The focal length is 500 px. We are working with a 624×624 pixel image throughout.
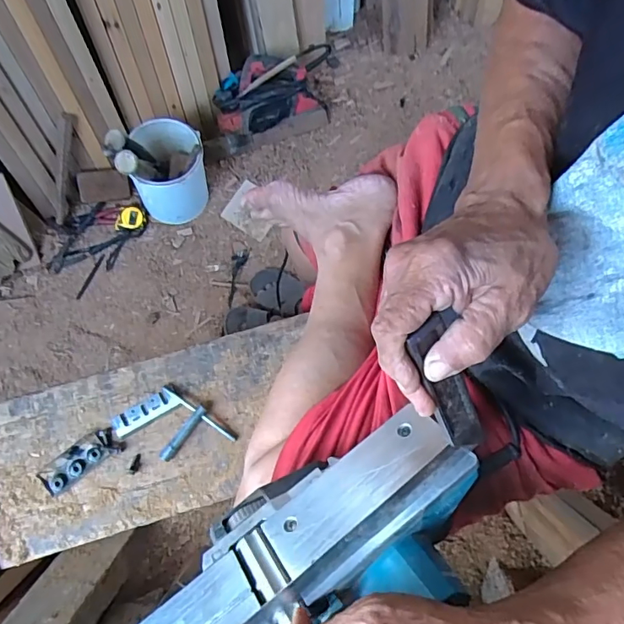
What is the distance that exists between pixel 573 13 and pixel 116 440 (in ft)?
1.86

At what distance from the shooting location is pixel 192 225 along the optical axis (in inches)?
51.68

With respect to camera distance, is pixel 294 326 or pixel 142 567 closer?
pixel 294 326

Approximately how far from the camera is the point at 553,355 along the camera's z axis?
37.6 centimetres

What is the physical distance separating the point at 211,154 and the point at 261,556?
115.8cm

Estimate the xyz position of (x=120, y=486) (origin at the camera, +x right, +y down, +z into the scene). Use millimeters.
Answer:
(-223, 204, 558)

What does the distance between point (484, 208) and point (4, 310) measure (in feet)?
3.89

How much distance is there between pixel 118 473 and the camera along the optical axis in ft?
1.84

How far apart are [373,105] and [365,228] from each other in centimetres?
97.6

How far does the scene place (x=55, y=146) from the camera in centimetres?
116.1

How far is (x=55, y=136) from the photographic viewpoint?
114.7cm

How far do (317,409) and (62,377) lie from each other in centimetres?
89.7

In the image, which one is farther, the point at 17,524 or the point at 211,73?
the point at 211,73

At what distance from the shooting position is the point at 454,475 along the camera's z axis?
355 millimetres

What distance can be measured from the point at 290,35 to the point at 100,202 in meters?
0.67

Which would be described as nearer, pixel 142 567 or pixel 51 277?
pixel 142 567

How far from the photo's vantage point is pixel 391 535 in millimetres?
341

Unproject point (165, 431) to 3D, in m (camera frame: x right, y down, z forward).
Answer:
(-0.174, 0.141, 0.572)

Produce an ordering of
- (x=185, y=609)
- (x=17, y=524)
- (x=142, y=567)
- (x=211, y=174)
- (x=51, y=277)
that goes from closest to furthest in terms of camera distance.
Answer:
(x=185, y=609)
(x=17, y=524)
(x=142, y=567)
(x=51, y=277)
(x=211, y=174)

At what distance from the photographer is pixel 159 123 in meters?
1.18

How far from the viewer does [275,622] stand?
0.32 m

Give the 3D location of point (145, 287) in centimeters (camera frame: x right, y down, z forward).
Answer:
(-42.2, -5.9, 125.1)

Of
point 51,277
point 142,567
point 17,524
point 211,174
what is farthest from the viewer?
point 211,174
